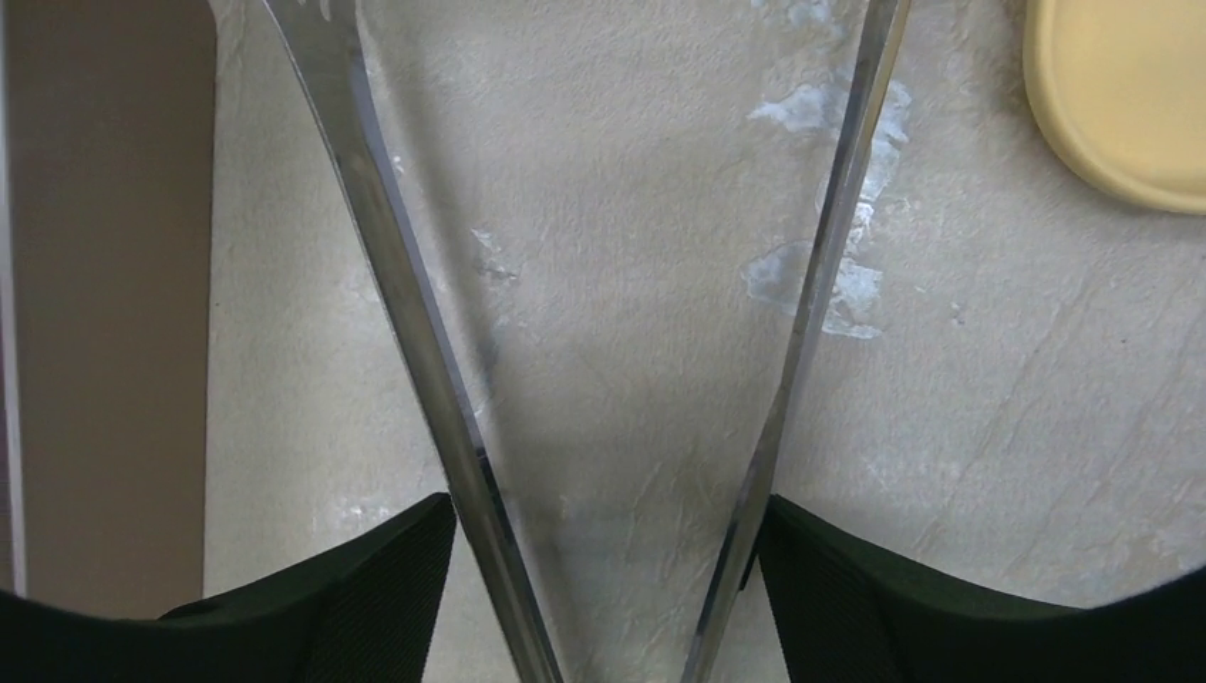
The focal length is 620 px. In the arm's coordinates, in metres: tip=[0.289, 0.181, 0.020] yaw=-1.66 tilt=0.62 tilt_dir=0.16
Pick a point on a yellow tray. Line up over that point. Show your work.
Yellow tray: at (1115, 50)
Going straight down, the gripper lands at: (612, 484)
Error right in the picture ≈ 0.106 m
Error up in the picture ≈ 0.099 m
Picture right, in the arm's axes = (cos(yaw), sin(yaw)) = (cos(-1.66), sin(-1.66)) = (-0.089, -0.996)
Picture up, in the arm's axes = (-sin(yaw), cos(yaw)) = (0.996, -0.089)
Move = error right · picture right + error up · picture up = 0.106 · (-0.089, -0.996) + 0.099 · (0.996, -0.089) = (0.089, -0.114) m
Goal = tip + move = (0.289, 0.181) + (0.089, -0.114) = (0.378, 0.067) m
Length of the move = √(0.089² + (-0.114)²) = 0.145 m
Lined up already (within 0.02 m)? 0.145 ≥ 0.02, so no
